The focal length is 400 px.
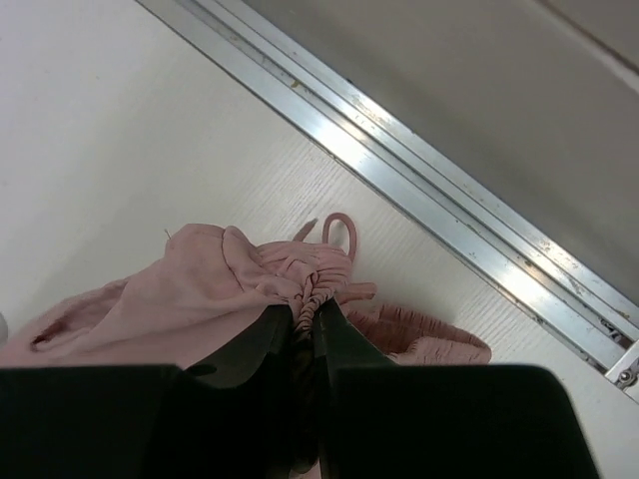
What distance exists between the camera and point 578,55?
15.4 centimetres

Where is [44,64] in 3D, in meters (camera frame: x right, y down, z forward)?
(-0.231, -0.149, 0.325)

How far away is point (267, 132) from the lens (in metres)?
0.308

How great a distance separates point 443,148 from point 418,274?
0.100 m

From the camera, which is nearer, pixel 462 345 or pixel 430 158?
pixel 462 345

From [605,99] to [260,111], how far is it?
0.741 ft

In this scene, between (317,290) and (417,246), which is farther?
(417,246)

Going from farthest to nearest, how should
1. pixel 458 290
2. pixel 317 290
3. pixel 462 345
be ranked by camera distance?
pixel 458 290 → pixel 462 345 → pixel 317 290

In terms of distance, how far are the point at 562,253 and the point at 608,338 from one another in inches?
2.96

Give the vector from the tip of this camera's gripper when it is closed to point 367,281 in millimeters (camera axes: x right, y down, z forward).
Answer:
(41, 11, 156)

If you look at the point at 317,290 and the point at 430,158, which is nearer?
the point at 317,290

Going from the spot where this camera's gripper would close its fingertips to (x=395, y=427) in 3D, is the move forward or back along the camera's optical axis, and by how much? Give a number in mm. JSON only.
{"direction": "back", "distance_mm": 119}

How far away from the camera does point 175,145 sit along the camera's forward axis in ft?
1.035

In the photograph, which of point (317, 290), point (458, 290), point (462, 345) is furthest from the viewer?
point (458, 290)

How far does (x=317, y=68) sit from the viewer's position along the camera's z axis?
313 mm

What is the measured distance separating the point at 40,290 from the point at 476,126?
36.6 cm

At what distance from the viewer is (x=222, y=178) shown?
0.312 m

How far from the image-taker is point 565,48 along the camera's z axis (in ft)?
0.512

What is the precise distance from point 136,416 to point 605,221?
11.03 inches

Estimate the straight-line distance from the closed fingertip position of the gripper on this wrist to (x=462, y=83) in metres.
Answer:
0.156

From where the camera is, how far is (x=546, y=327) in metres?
0.302

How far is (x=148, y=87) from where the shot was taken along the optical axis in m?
0.316

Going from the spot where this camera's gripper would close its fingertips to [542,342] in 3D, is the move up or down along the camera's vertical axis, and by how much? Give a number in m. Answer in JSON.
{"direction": "down", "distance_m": 0.057}

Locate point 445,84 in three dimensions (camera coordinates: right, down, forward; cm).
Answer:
(7.5, -9.5, 23.5)

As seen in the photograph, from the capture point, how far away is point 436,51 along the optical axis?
215 mm

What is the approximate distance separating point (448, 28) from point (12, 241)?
0.370 metres

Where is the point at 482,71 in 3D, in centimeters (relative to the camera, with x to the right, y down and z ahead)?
(8.3, -8.8, 20.1)
